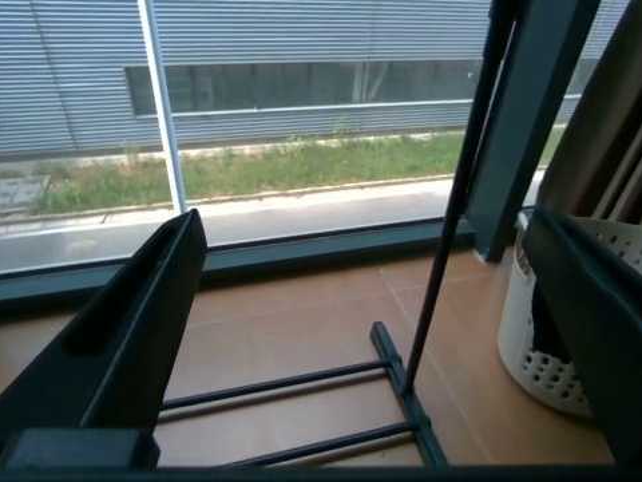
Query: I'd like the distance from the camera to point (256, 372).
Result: Around 946 mm.
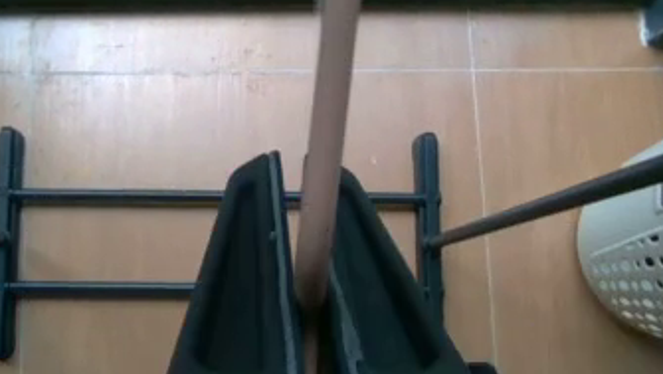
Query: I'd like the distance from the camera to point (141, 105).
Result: Around 1176 mm.
